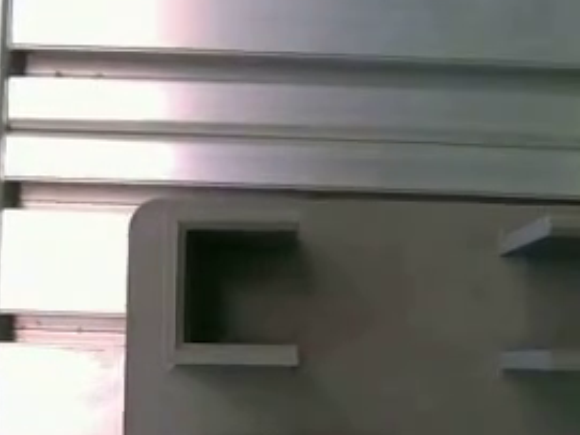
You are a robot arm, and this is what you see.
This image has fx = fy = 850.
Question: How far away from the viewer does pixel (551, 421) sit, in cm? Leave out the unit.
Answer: 24.3

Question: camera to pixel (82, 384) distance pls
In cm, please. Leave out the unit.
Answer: 24.5

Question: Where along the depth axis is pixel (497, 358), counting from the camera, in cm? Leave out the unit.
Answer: 24.5

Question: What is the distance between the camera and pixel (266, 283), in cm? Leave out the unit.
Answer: 24.6

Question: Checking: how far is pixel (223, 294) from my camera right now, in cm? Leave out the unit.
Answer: 24.4

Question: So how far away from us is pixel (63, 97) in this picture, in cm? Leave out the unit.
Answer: 25.8

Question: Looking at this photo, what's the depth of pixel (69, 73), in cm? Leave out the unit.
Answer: 26.2

